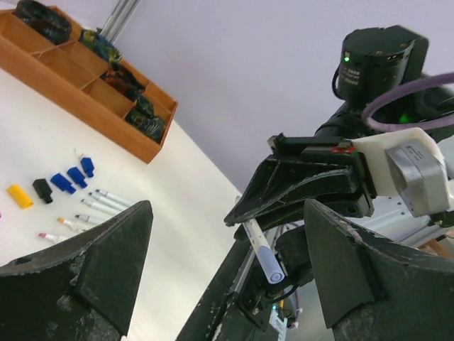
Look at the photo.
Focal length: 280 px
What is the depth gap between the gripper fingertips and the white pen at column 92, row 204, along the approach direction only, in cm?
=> 13.5 cm
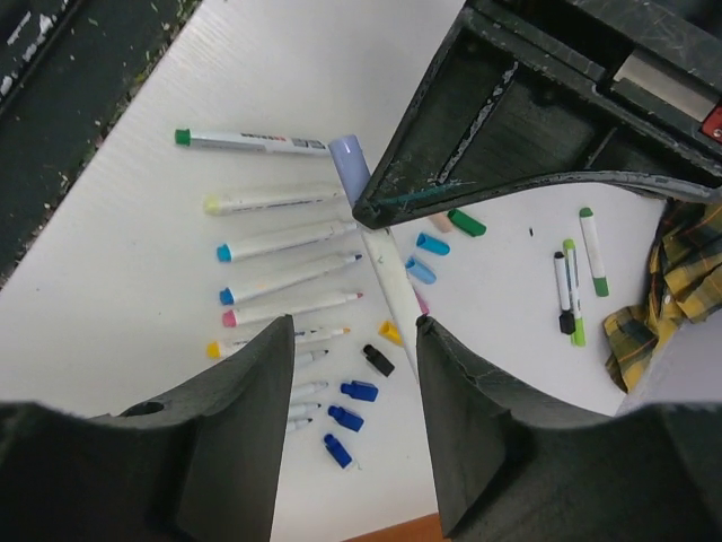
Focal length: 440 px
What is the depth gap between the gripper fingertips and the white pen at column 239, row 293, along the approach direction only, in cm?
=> 10.0 cm
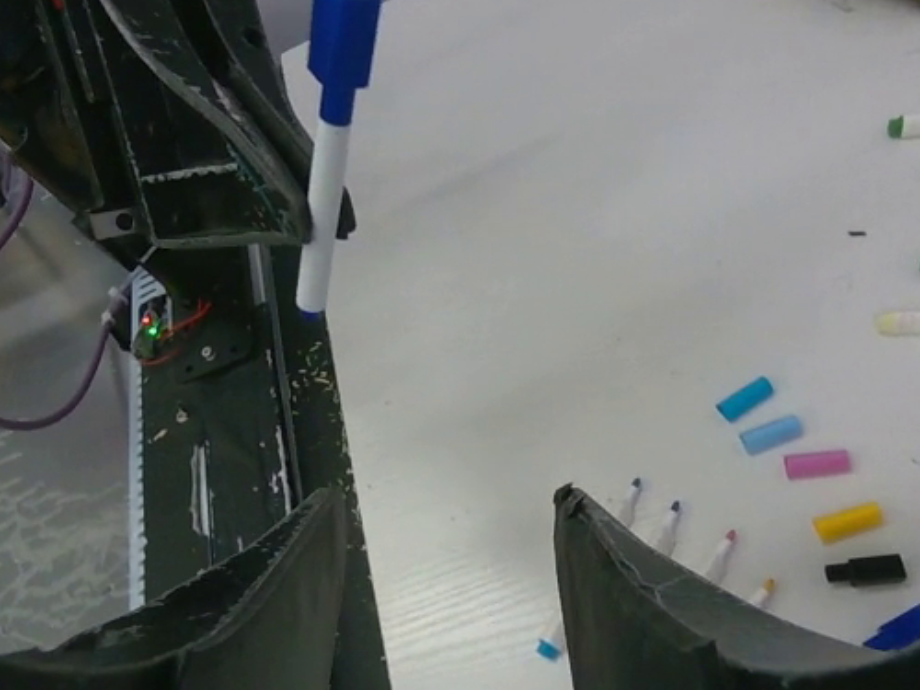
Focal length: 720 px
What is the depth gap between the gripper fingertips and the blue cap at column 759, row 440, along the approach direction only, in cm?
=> 15.4 cm
